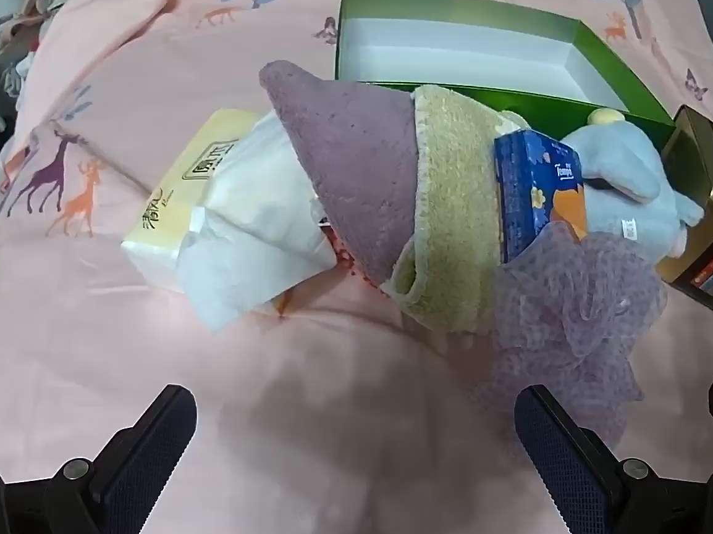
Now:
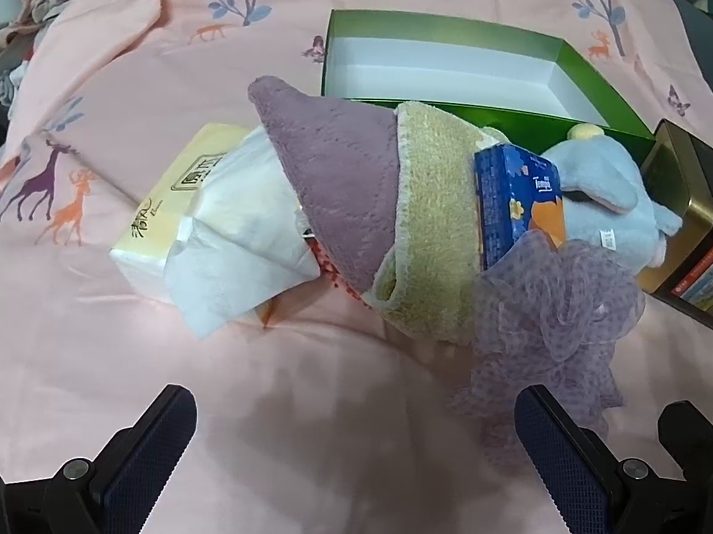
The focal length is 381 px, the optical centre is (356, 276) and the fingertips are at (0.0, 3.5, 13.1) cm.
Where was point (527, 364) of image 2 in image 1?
[547, 358]
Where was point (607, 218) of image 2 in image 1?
[628, 207]
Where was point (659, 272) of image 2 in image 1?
[679, 262]
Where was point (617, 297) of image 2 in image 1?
[639, 291]
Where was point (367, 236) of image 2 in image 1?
[386, 225]
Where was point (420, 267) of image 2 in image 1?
[440, 258]
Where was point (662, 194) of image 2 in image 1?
[681, 182]
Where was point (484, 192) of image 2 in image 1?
[504, 180]
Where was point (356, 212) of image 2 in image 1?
[373, 200]
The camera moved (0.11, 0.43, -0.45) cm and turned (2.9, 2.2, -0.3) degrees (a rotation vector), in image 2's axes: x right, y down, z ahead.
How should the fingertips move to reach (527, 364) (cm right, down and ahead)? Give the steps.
Same point in image 1: (547, 358)
Lens distortion: too large to triangulate
Depth by eye: about 13.9 cm
Right of the camera: about 6.8 cm
Down from the camera: about 3.5 cm
Offset = (right, down, depth) - fingertips = (6.8, 3.5, 13.9) - (0.0, 3.5, 13.1) = (6.8, 0.0, 0.8) cm
Would closing now pinch that exact spot? no
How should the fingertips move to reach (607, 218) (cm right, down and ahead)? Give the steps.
Same point in image 1: (628, 207)
Lens distortion: too large to triangulate
Depth by eye: about 17.4 cm
Right of the camera: about 13.7 cm
Down from the camera: about -3.2 cm
Offset = (right, down, depth) - fingertips = (13.7, -3.2, 17.4) - (0.0, 3.5, 13.1) = (13.7, -6.7, 4.3) cm
Would closing now pinch that exact spot? no
